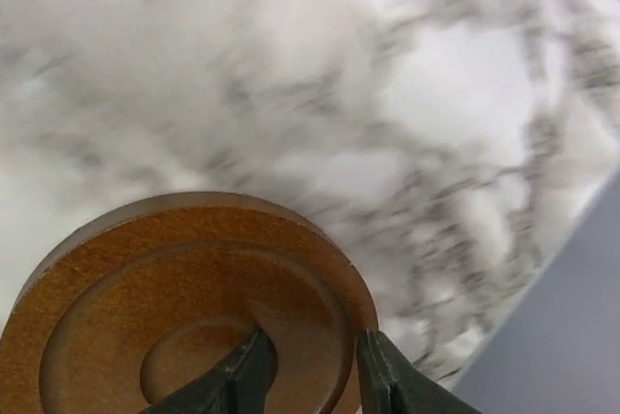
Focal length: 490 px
Question: Relative to my fingertips, how far to the side is the ringed coaster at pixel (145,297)? Give it in centimetres. Digits only. Use signs: + is right.
Answer: -4.5

Question: For this image, determine the depth of the ringed coaster. Give it in centimetres. Digits only.
Answer: 13.1

